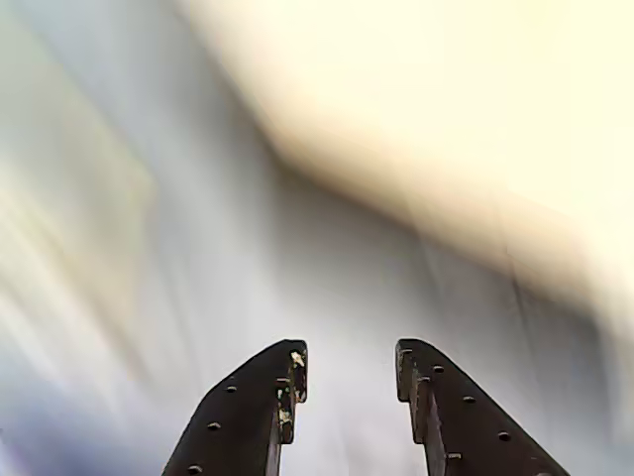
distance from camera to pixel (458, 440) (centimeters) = 10.2
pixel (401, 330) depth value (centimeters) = 26.8
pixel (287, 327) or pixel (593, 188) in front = pixel (593, 188)
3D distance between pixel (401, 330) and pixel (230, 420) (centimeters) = 16.5
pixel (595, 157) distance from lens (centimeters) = 22.7
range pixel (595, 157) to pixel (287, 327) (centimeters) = 13.9
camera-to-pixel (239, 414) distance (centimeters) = 11.1
